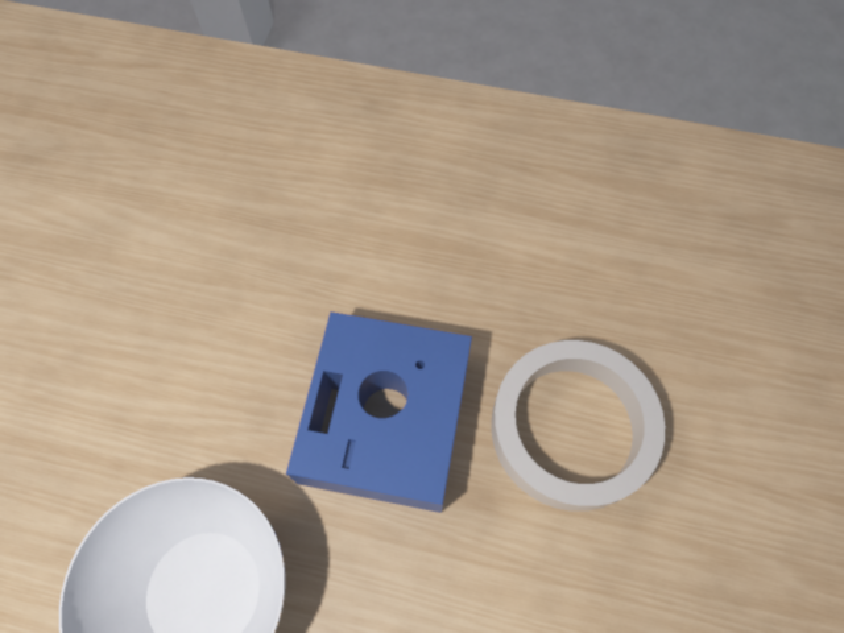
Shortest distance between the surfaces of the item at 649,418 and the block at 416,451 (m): 0.021
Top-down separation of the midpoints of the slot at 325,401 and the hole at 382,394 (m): 0.033
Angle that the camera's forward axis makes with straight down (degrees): 24
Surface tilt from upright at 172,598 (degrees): 90
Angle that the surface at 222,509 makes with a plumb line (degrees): 31
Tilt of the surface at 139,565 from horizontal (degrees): 53
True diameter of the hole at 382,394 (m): 0.029
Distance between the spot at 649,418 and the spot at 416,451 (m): 0.140
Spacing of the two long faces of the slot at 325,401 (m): 0.012
